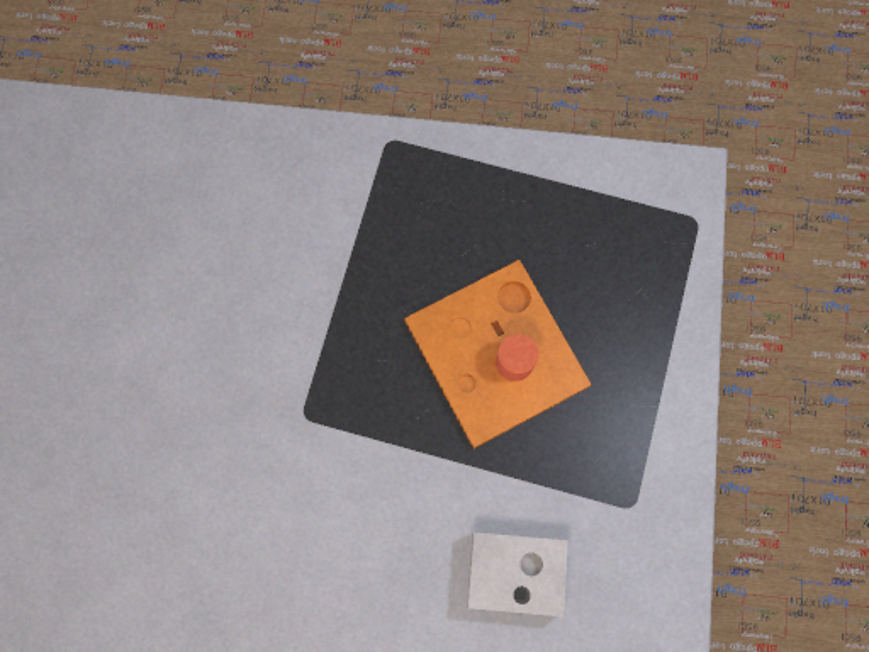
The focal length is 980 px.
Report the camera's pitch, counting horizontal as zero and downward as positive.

77°

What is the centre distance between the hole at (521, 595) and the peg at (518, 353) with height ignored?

0.227m

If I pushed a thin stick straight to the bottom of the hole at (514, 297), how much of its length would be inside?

0.012m

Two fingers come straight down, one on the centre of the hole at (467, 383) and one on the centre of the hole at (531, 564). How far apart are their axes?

0.187m

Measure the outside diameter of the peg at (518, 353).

0.039m

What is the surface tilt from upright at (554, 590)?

90°

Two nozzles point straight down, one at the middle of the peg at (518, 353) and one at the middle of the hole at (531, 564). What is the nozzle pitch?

0.199m

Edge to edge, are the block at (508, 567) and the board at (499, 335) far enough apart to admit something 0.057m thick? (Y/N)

Y

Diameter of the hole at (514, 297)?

0.034m

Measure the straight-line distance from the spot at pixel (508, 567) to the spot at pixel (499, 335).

0.236m

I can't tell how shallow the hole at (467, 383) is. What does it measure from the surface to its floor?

0.007m

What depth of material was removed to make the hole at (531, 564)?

0.014m

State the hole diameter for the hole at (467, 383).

0.019m

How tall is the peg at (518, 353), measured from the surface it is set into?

0.043m

